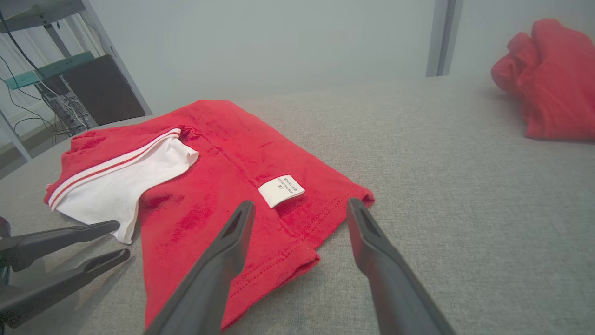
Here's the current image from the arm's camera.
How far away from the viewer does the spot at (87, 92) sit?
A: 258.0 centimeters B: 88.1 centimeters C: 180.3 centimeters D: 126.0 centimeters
D: 126.0 centimeters
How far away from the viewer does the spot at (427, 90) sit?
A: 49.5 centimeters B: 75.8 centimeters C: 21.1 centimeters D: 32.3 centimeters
D: 32.3 centimeters
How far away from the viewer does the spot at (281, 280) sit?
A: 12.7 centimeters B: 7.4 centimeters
A: 12.7 centimeters
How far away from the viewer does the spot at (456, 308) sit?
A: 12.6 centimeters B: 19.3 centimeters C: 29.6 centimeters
A: 12.6 centimeters
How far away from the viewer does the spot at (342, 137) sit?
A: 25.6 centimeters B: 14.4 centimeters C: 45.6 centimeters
A: 25.6 centimeters
